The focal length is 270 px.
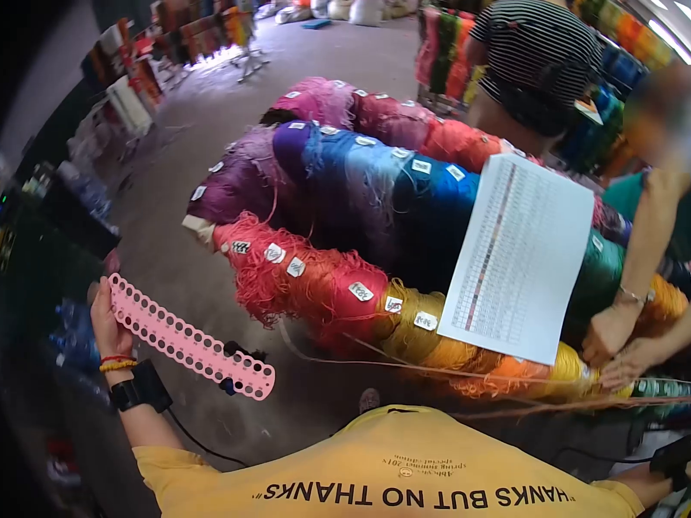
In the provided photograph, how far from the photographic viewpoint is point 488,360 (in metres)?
0.33

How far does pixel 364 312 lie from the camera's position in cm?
35.4

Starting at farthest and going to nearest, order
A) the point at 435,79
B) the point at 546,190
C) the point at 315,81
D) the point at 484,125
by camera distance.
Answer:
the point at 435,79 > the point at 484,125 > the point at 315,81 > the point at 546,190

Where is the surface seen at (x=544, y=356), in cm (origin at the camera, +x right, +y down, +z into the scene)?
(29.7, 15.0, 30.1)

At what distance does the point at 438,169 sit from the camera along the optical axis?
37.3cm

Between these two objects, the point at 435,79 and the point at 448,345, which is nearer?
the point at 448,345

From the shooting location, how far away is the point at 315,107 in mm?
511

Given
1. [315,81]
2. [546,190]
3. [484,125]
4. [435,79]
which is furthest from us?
[435,79]

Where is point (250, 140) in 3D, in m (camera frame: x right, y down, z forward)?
(-0.175, -0.209, 0.422)

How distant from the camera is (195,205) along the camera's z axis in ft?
1.25

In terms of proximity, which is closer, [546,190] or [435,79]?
[546,190]

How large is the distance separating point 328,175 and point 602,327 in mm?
531

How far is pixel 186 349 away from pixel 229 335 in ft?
3.92

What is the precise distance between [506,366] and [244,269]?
16.53 inches

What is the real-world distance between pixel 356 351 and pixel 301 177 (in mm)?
657

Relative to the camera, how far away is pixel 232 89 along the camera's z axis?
2175 mm

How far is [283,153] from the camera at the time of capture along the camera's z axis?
43.5 cm

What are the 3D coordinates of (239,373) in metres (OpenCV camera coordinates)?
(-0.152, 0.155, 0.326)

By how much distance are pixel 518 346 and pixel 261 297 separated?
0.39 metres

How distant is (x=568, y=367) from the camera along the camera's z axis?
0.29 m

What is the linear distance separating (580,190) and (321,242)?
54.7 centimetres

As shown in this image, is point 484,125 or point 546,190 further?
point 484,125

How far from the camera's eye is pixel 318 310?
39.0 cm
